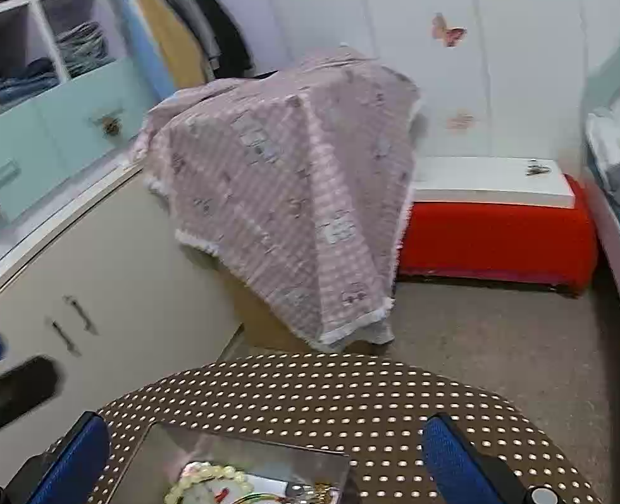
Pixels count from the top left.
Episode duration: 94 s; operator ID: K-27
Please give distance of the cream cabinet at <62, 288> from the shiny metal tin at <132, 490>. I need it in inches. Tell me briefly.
Best guess: 26.5 in.

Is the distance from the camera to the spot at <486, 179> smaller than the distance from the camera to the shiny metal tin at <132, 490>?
No

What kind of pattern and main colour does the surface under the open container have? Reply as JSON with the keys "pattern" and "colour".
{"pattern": "polka dots", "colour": "brown"}

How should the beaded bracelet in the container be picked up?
Grip it gently by a few beads and lift slowly so the string doesn't snap or snag on the other items.

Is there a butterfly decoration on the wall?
Yes, there is.

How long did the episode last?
The episode lasted 94 seconds.

